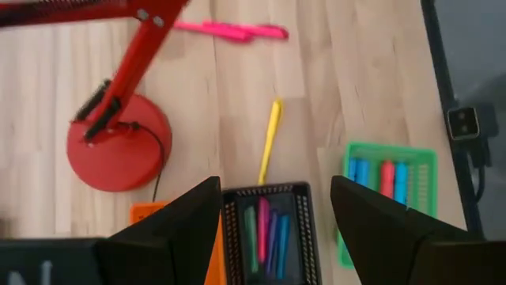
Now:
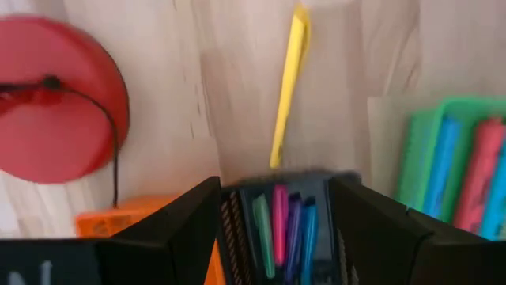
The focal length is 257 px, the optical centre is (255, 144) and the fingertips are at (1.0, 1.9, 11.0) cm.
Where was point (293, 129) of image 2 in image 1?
[273, 163]
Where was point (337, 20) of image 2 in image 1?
[297, 106]
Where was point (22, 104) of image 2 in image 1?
[119, 135]
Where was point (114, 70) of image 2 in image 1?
[167, 123]
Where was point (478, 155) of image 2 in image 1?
[383, 183]
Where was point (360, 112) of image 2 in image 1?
[312, 155]
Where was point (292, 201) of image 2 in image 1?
[271, 211]
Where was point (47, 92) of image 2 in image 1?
[133, 130]
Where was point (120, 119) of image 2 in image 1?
[166, 151]
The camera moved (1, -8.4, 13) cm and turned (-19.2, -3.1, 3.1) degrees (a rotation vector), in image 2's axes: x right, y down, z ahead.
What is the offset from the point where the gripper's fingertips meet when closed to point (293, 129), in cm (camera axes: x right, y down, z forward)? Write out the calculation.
Match in image 1: (273, 163)
Lens distortion: small
Without the rotation = (273, 163) rotated by (19.2, 3.1, -3.1) degrees = (287, 74)
Parallax in y = 74 - 129 = -55 px
Pixels from centre = 74 - 144 = -70 px
Depth = (focal length * move down - pixels from centre * move ahead) / parallax = (257 * (-8.4) - (-70) * 13) / (-55) = (-2158.8 - (-910)) / (-55) = -1248.8 / (-55) = 22.7 cm
Right of the camera = (x - centre x) * depth / focal length = (293 - 255) * 22.7 / 257 = 3.4 cm
Down from the camera = (y - centre y) * depth / focal length = (129 - 144) * 22.7 / 257 = -1.3 cm
From the fingertips = (right, down, depth) - fingertips = (3.4, -1.3, 22.7) - (1.0, 1.9, 11.0) = (2.4, -3.2, 11.7) cm
Is that point where the fingertips would close? no
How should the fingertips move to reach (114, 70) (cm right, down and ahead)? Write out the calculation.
Match in image 1: (167, 123)
Lens distortion: small
Without the rotation = (167, 123) rotated by (19.2, 3.1, -3.1) degrees = (172, 37)
Parallax in x = 172 - 114 = 58 px
Pixels from centre = 172 - 255 = -83 px
Depth = (focal length * move right - pixels from centre * move ahead) / parallax = (257 * 1 - (-83) * 13) / 58 = (257 - (-1079)) / 58 = 1336 / 58 = 23.0 cm
Right of the camera ~ -12.7 cm
Down from the camera ~ -6.8 cm
From the fingertips = (right, down, depth) - fingertips = (-12.7, -6.8, 23.0) - (1.0, 1.9, 11.0) = (-13.7, -8.7, 12.0) cm
Is that point where the fingertips would close? no
